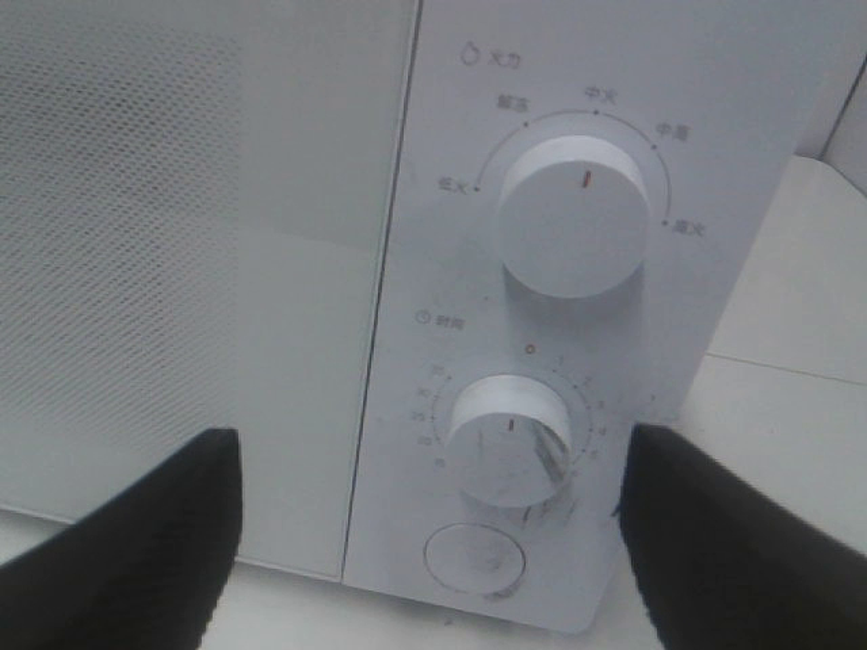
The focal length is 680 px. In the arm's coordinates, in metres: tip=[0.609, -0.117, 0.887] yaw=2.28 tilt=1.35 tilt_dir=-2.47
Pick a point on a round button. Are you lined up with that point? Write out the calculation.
Round button: at (473, 557)
Spot straight below the gripper: below the picture
Gap right in the picture: about 0.037 m
Gap up in the picture: about 0.067 m
Picture right, in the arm's axes = (cos(yaw), sin(yaw)) = (cos(2.28), sin(2.28)) = (-0.651, 0.759)
Picture up, in the arm's axes = (-sin(yaw), cos(yaw)) = (-0.759, -0.651)
Move = gap right * picture right + gap up * picture up = 0.037 * (-0.651, 0.759) + 0.067 * (-0.759, -0.651) = (-0.075, -0.016) m
New position = tip + move = (0.609, -0.117) + (-0.075, -0.016) = (0.534, -0.133) m
Distance to move = sqrt((-0.075)^2 + (-0.016)^2) = 0.077 m
Lined up (within 0.02 m)? 0.077 >= 0.02, so no
